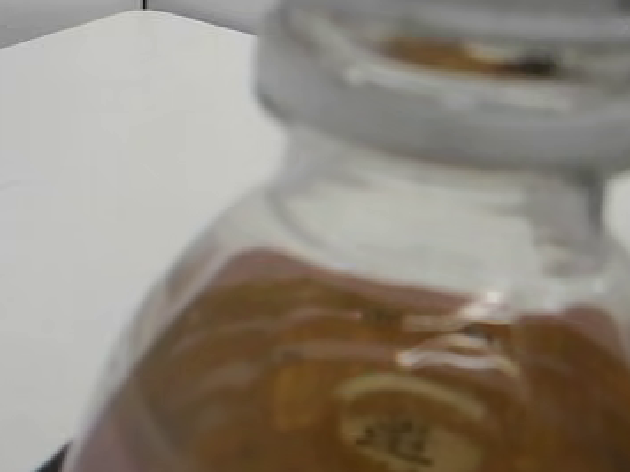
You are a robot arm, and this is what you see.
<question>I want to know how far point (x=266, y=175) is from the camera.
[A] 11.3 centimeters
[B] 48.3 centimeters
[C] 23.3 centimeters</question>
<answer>[B] 48.3 centimeters</answer>
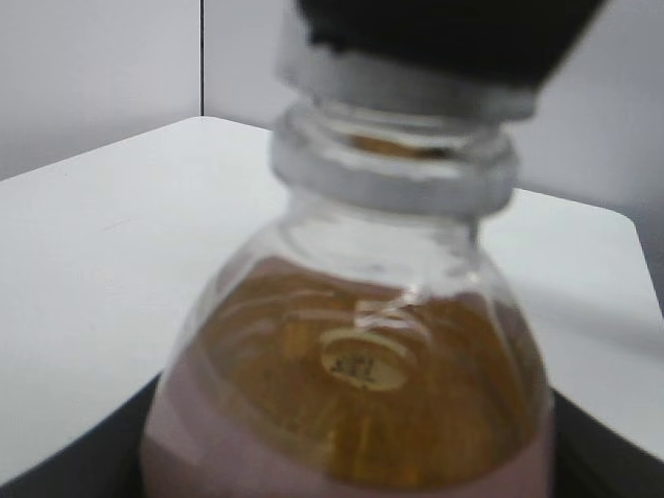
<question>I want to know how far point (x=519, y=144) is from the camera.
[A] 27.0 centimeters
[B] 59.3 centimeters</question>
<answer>[B] 59.3 centimeters</answer>
